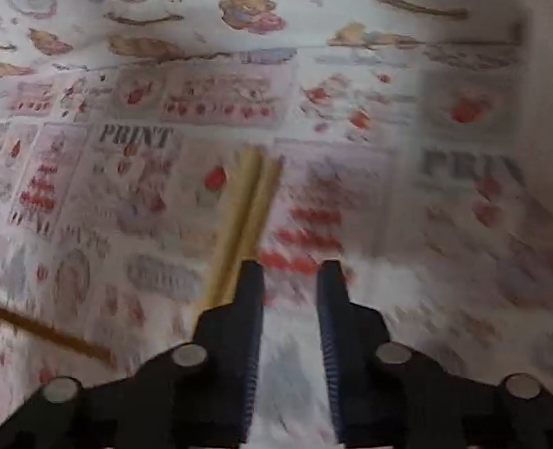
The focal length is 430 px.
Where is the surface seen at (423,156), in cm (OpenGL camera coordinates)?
(5.8, 2.6, -16.0)

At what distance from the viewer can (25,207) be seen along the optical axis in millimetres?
239

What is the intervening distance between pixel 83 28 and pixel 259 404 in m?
0.207

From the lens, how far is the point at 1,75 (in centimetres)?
26.5

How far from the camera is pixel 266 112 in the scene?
0.633ft

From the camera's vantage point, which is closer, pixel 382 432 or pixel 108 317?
pixel 382 432

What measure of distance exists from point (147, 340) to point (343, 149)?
0.120m

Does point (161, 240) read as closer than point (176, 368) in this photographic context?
No

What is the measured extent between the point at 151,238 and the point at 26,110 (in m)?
0.176

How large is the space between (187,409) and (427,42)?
0.571 feet

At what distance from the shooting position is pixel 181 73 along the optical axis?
0.220m

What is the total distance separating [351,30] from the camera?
17.6cm

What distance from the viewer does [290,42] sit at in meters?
0.193

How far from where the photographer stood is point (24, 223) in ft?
0.772

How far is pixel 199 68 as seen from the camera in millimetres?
217

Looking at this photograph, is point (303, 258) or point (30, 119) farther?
point (30, 119)

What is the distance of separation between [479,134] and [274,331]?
0.369ft

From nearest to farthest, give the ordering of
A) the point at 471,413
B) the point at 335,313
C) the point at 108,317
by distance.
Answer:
the point at 471,413
the point at 335,313
the point at 108,317

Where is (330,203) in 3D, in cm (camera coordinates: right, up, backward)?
(2.1, 0.8, -16.9)

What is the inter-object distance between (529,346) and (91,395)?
135 millimetres

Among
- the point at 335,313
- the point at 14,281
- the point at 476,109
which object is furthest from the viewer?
the point at 14,281

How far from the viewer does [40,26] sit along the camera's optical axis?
19.9 centimetres

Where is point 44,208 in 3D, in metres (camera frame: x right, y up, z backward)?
(-0.141, 0.006, -0.231)
